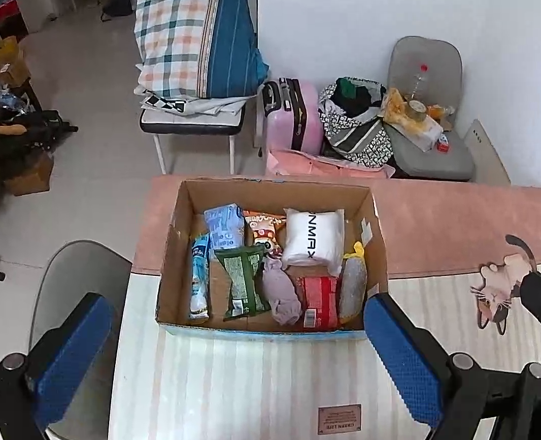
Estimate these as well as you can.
As the crow flies, the surface at [203, 258] to the surface at [155, 225] is 141 mm.
Weighing the surface at [92, 105] against the surface at [155, 225] for camera distance, the nearer is the surface at [155, 225].
When the surface at [298, 210] and the surface at [250, 421] are compared by distance to the camera, the closer is the surface at [250, 421].
From the camera's viewpoint, the closer of the surface at [203, 258] and the surface at [426, 205] is the surface at [203, 258].
From the lens, the surface at [153, 418] is about 403 mm away.
The distance from the surface at [298, 210] to the surface at [426, 205] is 315 mm.
